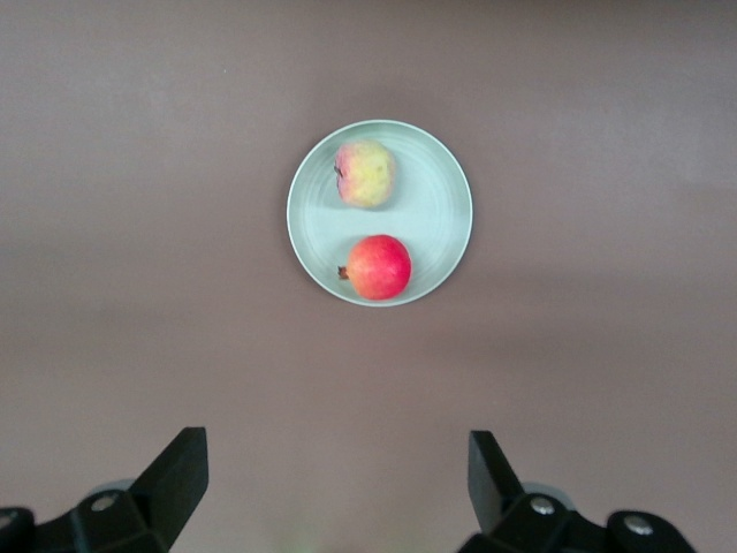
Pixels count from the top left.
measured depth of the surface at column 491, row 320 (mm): 599
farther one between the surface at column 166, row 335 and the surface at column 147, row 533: surface at column 166, row 335
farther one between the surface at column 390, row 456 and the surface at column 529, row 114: surface at column 390, row 456
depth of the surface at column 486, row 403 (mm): 625
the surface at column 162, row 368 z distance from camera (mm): 603
